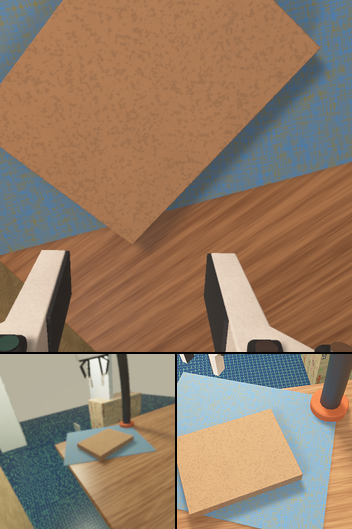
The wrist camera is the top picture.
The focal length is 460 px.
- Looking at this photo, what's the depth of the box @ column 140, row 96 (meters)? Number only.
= 0.371
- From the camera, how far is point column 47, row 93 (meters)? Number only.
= 0.361
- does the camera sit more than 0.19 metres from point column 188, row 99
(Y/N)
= Y.
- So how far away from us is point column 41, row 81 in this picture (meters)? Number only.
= 0.357
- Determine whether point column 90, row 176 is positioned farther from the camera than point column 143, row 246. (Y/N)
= N.
